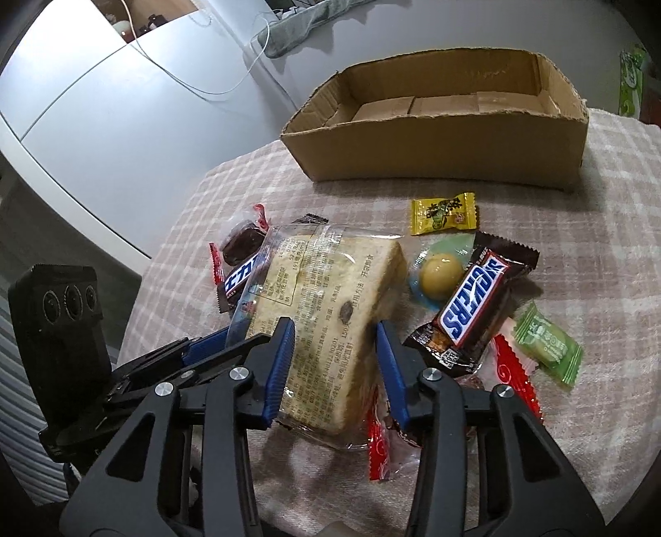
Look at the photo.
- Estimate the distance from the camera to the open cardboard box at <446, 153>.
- about 15.5cm
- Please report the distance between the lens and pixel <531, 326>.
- about 9.7cm
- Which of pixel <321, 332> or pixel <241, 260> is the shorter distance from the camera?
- pixel <321, 332>
